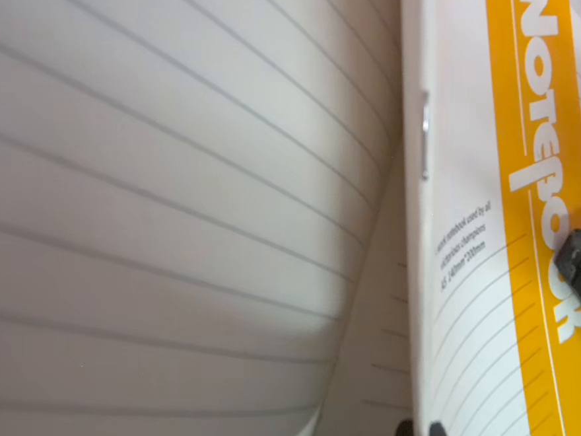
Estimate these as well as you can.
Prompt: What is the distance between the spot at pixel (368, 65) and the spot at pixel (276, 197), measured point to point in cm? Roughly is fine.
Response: 4 centimeters.

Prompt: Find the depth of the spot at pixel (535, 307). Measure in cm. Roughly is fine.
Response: 14 centimeters.

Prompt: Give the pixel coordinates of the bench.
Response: No bench in view.

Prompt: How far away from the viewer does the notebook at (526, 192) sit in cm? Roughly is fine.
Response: 14 centimeters.

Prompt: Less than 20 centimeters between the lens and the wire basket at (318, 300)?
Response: No wire basket visible.

